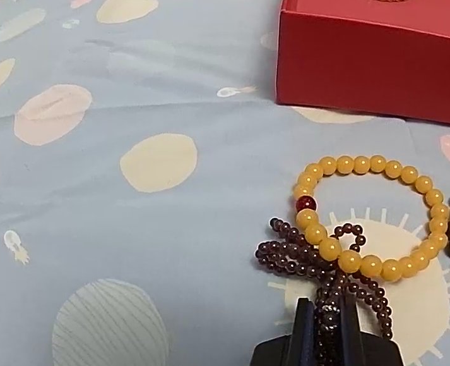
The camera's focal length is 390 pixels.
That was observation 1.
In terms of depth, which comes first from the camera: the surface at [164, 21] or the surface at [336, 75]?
The surface at [336, 75].
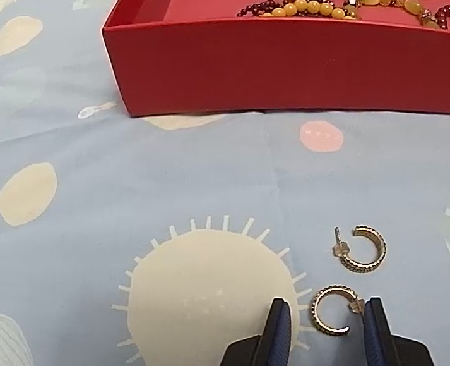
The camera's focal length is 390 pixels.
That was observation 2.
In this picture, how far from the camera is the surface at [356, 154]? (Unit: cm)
Approximately 15.9 centimeters.
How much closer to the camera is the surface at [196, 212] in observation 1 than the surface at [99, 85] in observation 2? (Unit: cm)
4.6 centimeters.
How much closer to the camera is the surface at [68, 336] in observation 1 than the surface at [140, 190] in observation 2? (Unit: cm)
3.1 centimeters.
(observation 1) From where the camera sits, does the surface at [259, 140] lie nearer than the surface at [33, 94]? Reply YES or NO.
YES.
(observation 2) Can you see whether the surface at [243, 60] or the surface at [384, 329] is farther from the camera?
The surface at [243, 60].
